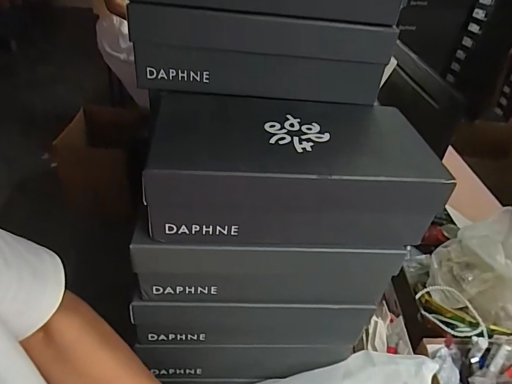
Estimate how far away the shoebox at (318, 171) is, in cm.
43.9
